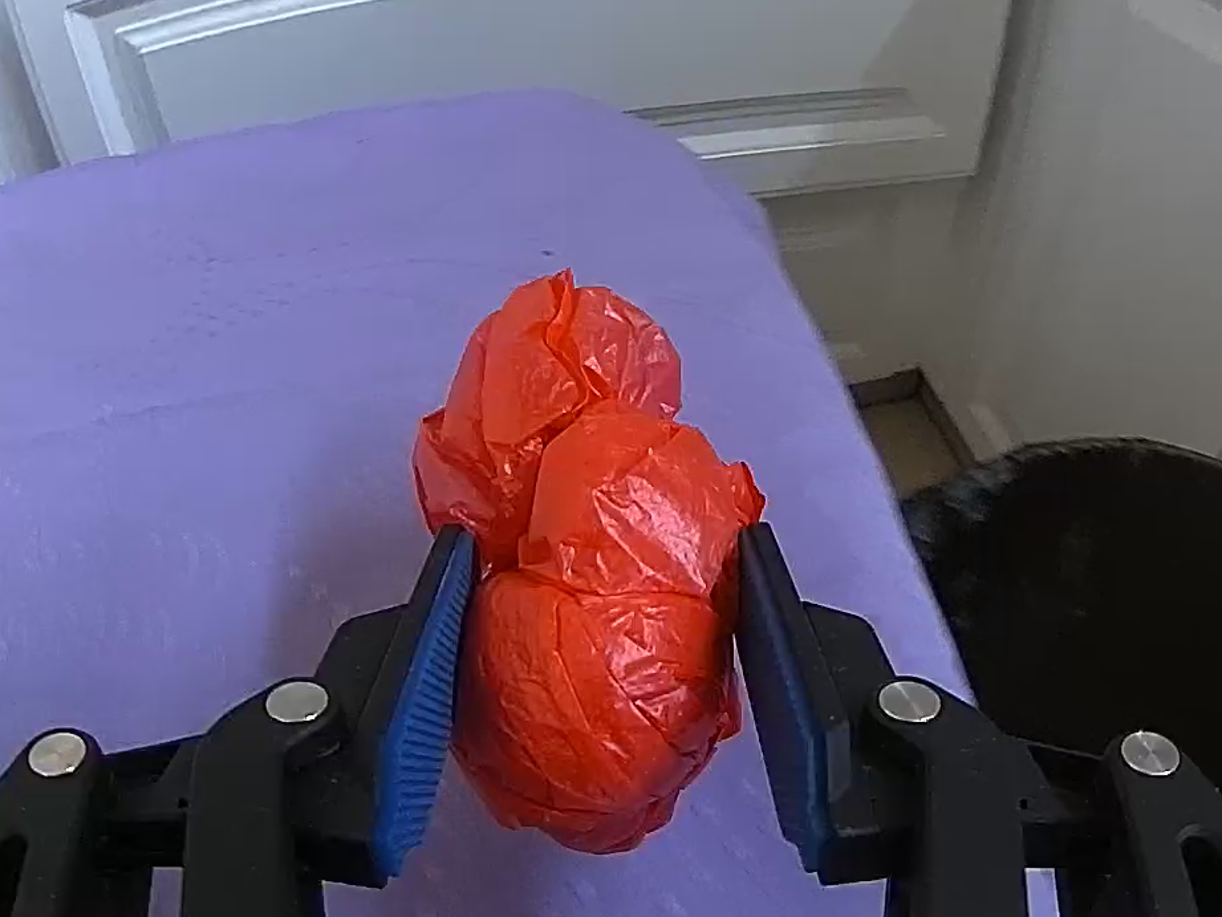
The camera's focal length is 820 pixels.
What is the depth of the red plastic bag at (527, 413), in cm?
13.3
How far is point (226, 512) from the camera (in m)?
0.193
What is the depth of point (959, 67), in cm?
61.6
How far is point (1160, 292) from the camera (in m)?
0.517
